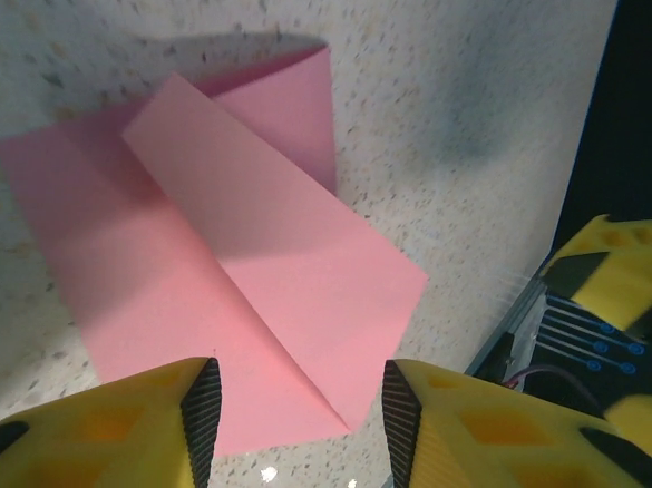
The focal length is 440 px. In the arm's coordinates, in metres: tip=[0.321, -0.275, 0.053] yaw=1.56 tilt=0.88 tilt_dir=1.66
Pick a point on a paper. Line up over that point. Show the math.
Paper: at (197, 245)
Going straight down, the gripper lands at: (182, 307)
Offset right in the image: about 0.007 m
Offset up in the image: about 0.016 m
Image right, in the arm's axes = (cos(yaw), sin(yaw)) = (cos(1.56), sin(1.56)) = (0.011, 1.000)
Image up, in the arm's axes = (-sin(yaw), cos(yaw)) = (-1.000, 0.011)
Move = offset right * image right + offset up * image up = 0.007 * (0.011, 1.000) + 0.016 * (-1.000, 0.011) = (-0.016, 0.007) m
Target = tip + move = (0.321, -0.275) + (-0.016, 0.007) = (0.305, -0.268) m
Distance to move = sqrt((-0.016)^2 + 0.007^2) = 0.017 m
Lined up before moving (within 0.02 m)? 0.017 < 0.02, so yes
